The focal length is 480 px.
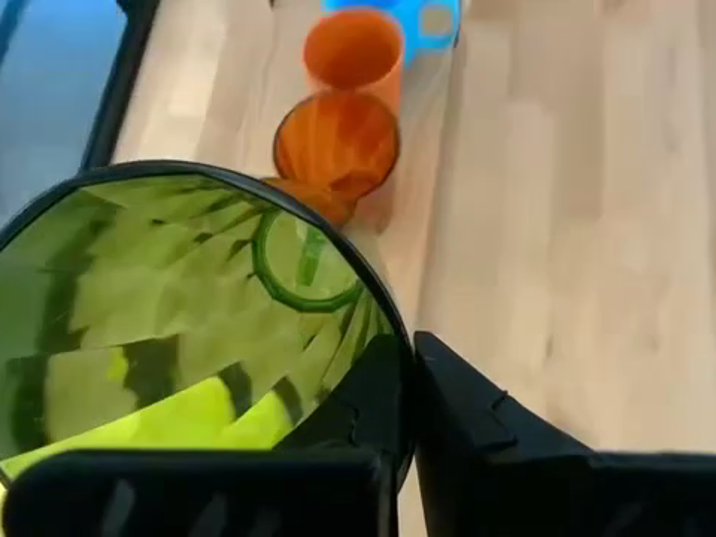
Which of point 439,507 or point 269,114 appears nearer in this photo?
point 439,507

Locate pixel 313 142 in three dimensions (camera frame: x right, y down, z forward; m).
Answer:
(-0.032, -0.091, 0.351)

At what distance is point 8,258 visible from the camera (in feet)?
0.378

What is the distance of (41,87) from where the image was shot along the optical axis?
180.9 cm

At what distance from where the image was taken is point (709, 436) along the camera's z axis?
0.389 meters

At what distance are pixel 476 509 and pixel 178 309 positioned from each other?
114 mm

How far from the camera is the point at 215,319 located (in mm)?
154

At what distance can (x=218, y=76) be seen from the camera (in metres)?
0.575

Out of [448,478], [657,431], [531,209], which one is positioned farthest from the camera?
[531,209]

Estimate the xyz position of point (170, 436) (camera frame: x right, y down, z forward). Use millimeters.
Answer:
(-53, 47, 135)

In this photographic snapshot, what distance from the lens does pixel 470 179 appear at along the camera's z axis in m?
0.486

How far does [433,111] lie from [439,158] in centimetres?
5.7

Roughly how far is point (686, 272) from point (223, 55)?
550 millimetres

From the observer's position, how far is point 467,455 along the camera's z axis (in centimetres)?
6.3

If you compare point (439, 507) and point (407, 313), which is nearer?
point (439, 507)

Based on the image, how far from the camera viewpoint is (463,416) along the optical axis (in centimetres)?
6.7

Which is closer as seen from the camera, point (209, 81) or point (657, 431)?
point (657, 431)

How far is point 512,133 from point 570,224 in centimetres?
11.3

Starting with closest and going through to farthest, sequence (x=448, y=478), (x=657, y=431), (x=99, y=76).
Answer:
1. (x=448, y=478)
2. (x=657, y=431)
3. (x=99, y=76)

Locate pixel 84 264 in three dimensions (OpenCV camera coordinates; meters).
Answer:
(-0.074, -0.001, 0.130)

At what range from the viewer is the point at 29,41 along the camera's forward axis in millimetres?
1896
